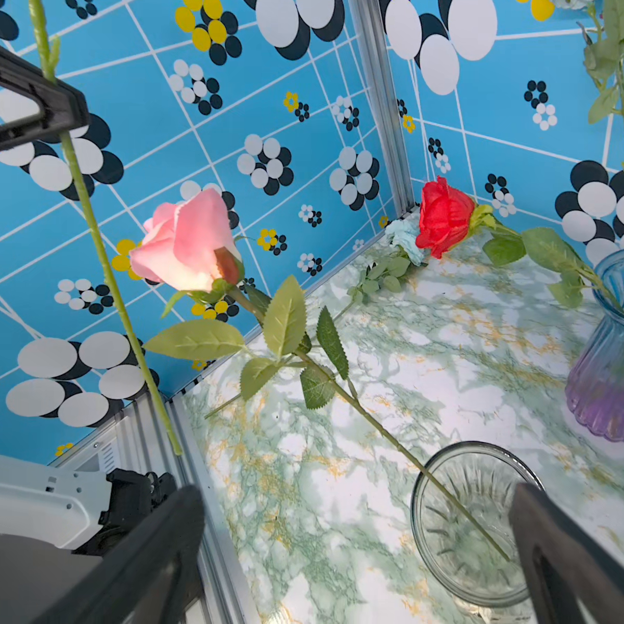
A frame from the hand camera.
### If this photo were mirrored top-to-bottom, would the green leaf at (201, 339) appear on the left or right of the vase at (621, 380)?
left

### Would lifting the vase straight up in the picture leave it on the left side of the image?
no

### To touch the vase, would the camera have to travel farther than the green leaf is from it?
yes

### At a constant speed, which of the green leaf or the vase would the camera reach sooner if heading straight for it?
the green leaf

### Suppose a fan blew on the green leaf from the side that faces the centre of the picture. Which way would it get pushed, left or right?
left

